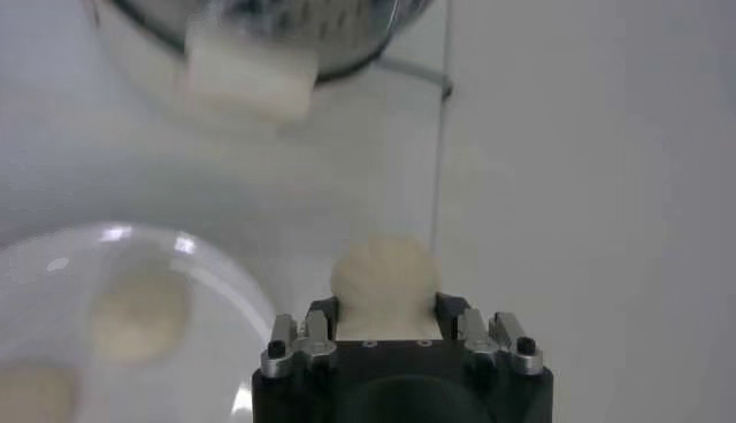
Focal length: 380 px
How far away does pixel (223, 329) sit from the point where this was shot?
~39.3 centimetres
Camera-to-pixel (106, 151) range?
~36.2 centimetres
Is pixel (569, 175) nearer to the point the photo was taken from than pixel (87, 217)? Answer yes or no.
no
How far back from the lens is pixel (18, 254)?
~31.8 centimetres
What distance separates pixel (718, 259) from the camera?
~82.9 centimetres
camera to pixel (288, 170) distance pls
~44.8 centimetres
